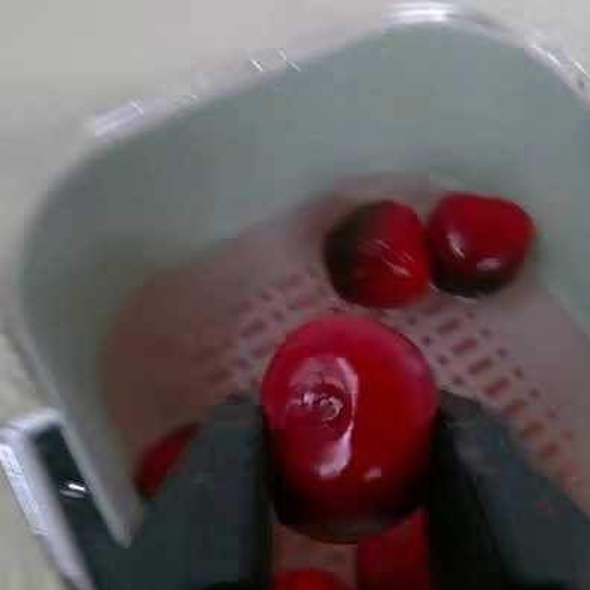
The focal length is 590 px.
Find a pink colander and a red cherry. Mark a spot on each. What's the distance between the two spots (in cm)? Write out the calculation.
Pink colander: pixel (554, 389), depth ≈ 17.5 cm
Red cherry: pixel (347, 389), depth ≈ 8.1 cm
Gap across the image ≈ 7.2 cm
Depth gap = 17.5 − 8.1 = 9.4 cm
Straight-line distance = √(gap across the image² + depth gap²) = √(7.2² + 9.4²) = 11.8 cm
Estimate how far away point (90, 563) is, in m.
0.09
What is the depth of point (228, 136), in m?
0.14
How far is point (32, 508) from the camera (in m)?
0.10
